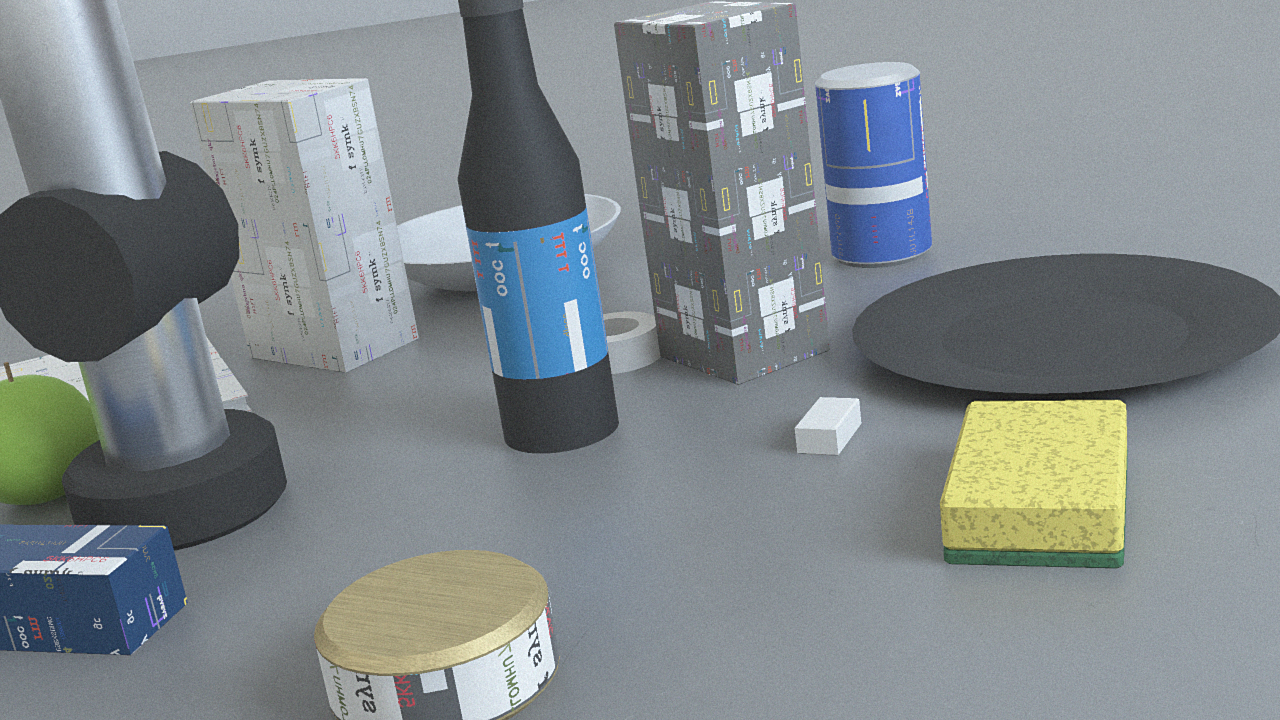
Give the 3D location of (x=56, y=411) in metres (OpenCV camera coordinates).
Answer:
(-0.294, 0.026, 0.751)

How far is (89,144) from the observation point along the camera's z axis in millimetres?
652

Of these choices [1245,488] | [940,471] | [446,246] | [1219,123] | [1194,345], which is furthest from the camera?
[1219,123]

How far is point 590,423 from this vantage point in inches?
29.33

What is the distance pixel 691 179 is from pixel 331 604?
1.071 ft

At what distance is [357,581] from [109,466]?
0.21 meters

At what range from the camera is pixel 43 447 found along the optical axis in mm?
744

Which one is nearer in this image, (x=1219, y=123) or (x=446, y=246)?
(x=446, y=246)

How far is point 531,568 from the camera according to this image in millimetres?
554

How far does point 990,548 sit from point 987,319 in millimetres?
279

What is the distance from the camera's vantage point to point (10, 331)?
1.11 meters

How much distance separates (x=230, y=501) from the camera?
699mm

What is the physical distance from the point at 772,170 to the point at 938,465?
0.20 meters

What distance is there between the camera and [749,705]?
50.9 centimetres

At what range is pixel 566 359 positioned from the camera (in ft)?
2.40

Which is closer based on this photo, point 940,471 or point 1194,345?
point 940,471

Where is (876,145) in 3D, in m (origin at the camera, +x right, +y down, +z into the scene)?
(0.148, -0.134, 0.932)
